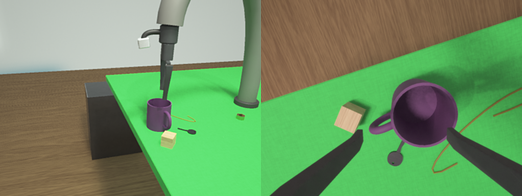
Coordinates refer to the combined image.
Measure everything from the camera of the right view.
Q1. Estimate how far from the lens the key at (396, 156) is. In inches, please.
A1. 10.6

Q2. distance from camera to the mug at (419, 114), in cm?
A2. 25.4

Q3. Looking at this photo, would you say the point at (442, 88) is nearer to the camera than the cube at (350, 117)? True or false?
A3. true

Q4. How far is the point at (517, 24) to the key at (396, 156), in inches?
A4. 11.0

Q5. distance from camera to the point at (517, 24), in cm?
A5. 23.1

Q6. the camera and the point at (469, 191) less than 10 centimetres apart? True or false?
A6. false

